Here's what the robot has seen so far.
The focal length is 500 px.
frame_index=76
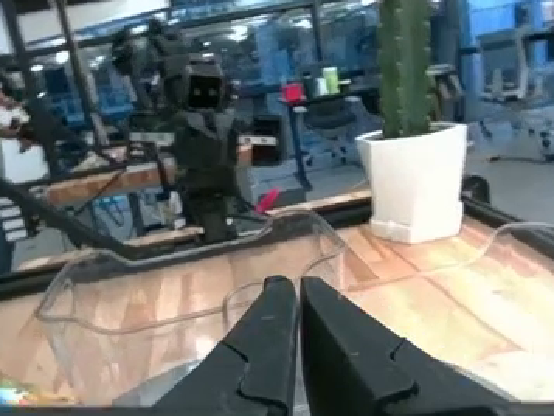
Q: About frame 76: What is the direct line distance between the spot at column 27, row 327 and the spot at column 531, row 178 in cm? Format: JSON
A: {"answer_cm": 365.0}
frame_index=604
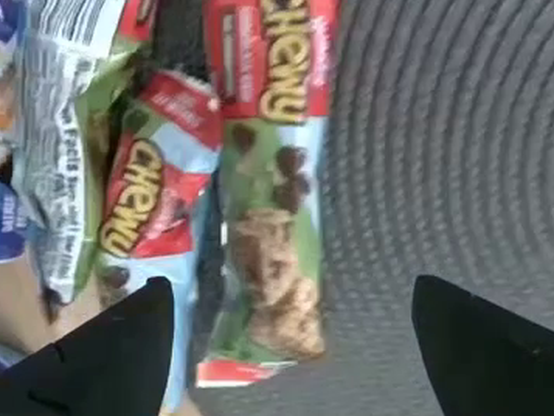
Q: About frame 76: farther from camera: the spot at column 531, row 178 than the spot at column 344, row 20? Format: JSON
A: {"answer": false}
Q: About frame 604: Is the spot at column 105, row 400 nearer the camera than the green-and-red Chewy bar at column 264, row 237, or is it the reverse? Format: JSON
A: {"answer": "spot at column 105, row 400"}
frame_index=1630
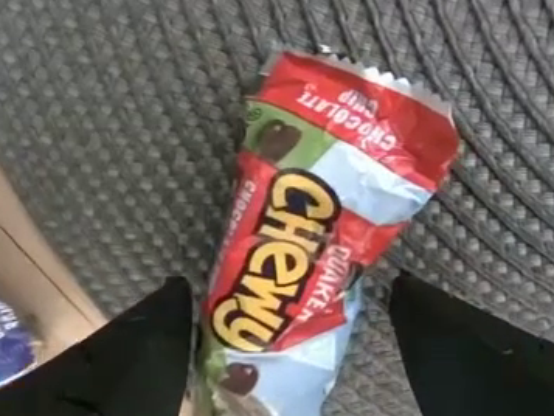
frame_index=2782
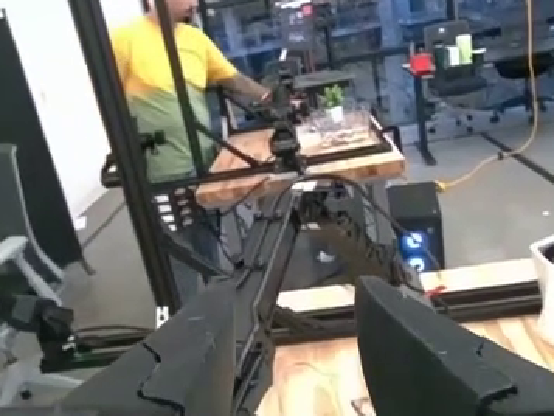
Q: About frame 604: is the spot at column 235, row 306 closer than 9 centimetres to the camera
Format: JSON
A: {"answer": false}
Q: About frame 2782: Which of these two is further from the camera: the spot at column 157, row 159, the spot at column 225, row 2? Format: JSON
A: {"answer": "spot at column 225, row 2"}
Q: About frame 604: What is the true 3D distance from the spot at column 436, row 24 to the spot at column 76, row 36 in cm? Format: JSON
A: {"answer_cm": 9.4}
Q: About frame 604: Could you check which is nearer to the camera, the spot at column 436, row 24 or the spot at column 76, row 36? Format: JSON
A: {"answer": "spot at column 76, row 36"}
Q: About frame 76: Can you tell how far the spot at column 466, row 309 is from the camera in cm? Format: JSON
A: {"answer_cm": 49.5}
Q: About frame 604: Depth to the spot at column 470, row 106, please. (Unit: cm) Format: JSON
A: {"answer_cm": 14.5}
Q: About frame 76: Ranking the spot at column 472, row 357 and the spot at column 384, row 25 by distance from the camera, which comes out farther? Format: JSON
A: {"answer": "spot at column 384, row 25"}
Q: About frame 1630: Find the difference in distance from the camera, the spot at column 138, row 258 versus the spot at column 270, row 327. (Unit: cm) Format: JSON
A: {"answer_cm": 2.8}
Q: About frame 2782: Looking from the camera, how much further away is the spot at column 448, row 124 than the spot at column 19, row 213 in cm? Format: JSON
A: {"answer_cm": 274.4}
